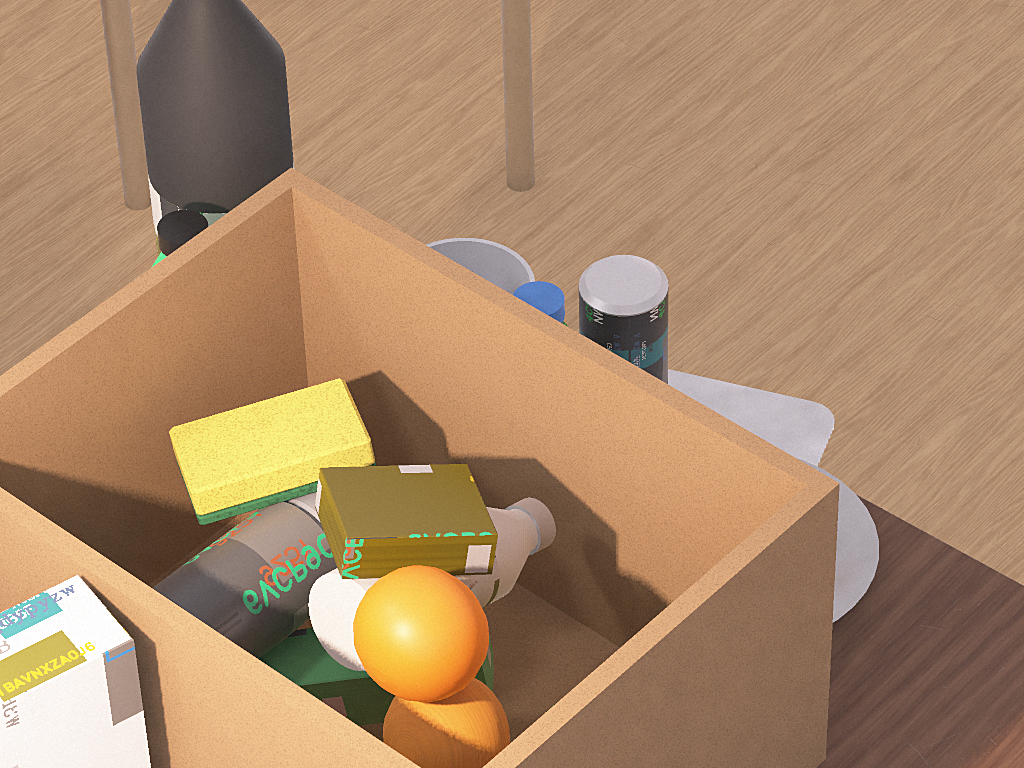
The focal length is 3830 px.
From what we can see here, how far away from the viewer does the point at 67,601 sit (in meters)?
1.97

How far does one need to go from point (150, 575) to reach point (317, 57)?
1.75m

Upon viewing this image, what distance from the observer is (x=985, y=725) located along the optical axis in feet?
7.15

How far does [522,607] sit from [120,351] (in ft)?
0.96

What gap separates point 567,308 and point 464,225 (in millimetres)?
159

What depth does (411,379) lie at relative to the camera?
2221 mm

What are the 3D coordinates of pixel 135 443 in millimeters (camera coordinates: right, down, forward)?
(-216, 34, 2193)

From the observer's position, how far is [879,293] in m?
3.68

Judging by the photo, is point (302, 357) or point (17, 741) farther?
point (302, 357)

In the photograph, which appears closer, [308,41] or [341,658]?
[341,658]

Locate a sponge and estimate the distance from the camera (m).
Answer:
[269, 450], 2.135 m

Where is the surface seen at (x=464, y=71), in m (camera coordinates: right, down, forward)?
(-0.049, -0.322, 3.938)

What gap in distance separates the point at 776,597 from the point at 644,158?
72.69 inches

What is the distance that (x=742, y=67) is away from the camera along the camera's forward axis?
12.901 ft

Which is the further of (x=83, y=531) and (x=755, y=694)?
(x=83, y=531)

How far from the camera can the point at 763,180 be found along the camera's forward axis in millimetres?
3802

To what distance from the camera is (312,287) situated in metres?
2.24

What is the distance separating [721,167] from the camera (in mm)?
3818
